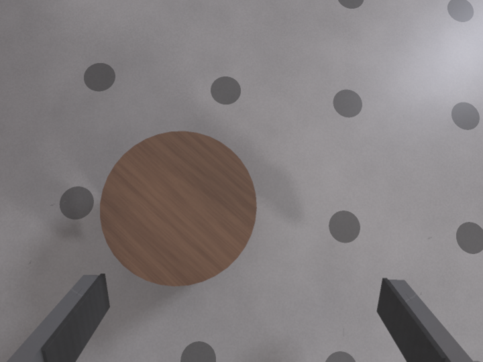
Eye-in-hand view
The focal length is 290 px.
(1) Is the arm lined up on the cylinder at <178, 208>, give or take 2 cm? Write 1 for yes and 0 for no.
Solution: 0
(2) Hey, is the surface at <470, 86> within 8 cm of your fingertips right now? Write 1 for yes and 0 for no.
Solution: 0
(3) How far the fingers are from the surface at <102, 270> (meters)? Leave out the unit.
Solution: 0.060
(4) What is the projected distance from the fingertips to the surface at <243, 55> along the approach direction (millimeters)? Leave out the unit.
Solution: 66
